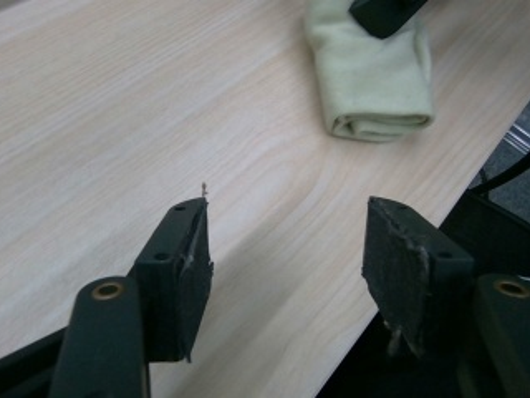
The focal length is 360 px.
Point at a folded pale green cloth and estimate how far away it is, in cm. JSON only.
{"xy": [368, 75], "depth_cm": 16.3}
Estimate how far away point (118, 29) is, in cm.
17.0
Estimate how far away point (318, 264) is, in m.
0.136
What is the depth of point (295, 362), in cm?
12.0
